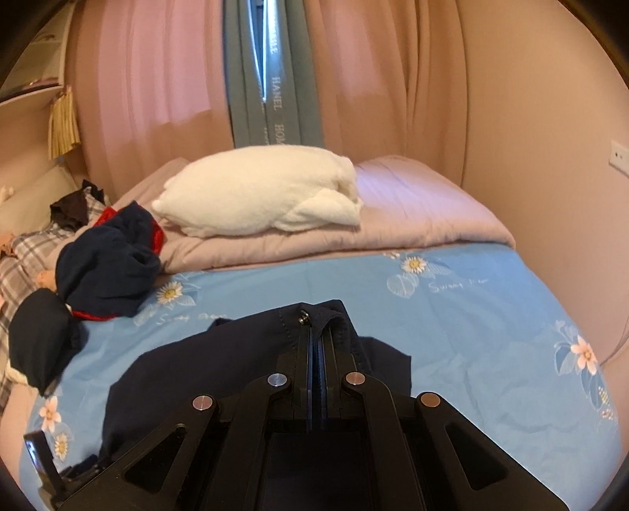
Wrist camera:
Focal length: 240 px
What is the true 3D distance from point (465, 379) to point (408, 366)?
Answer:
Between point (465, 379) and point (408, 366), the distance is 4.2 inches.
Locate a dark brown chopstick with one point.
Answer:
This image doesn't seem to have a dark brown chopstick in it.
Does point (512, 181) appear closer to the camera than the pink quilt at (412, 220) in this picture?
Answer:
no
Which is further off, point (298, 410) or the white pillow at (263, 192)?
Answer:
Of the pair point (298, 410) and the white pillow at (263, 192), the one farther out is the white pillow at (263, 192).
